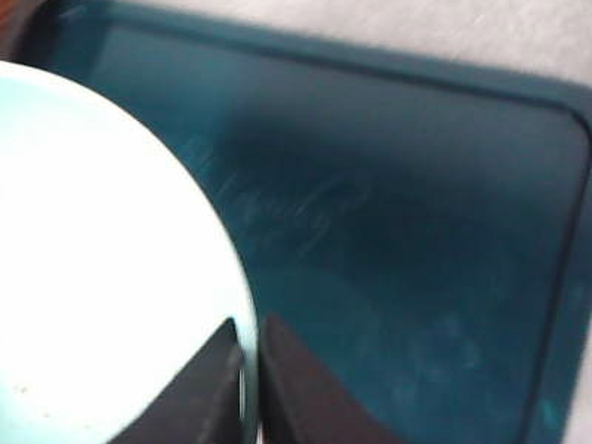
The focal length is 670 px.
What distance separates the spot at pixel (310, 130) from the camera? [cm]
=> That's 27.9 centimeters.
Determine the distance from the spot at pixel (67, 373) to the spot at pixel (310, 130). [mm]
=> roughly 159 millimeters
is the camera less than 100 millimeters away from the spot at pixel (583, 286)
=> no
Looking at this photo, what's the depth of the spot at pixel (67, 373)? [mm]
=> About 149 millimeters.
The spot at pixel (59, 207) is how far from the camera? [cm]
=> I'd estimate 14.2 centimeters.
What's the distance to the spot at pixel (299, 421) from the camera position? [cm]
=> 8.7 centimeters from the camera.
